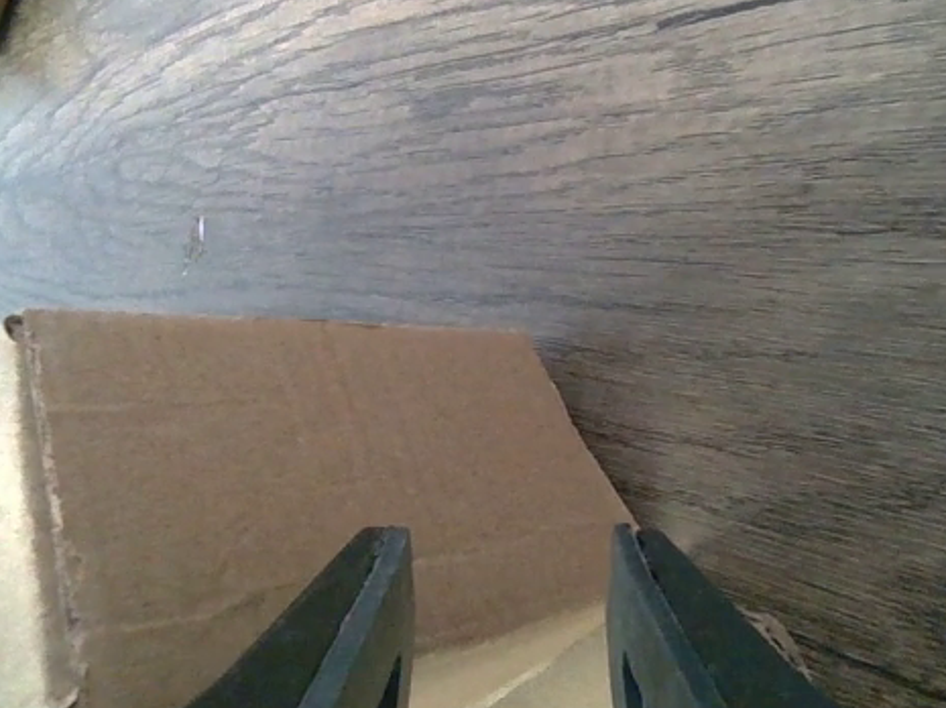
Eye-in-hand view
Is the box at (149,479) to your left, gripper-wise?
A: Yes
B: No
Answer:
A
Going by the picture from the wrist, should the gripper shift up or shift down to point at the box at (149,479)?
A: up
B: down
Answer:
A
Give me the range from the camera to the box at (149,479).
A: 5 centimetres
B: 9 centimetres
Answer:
B
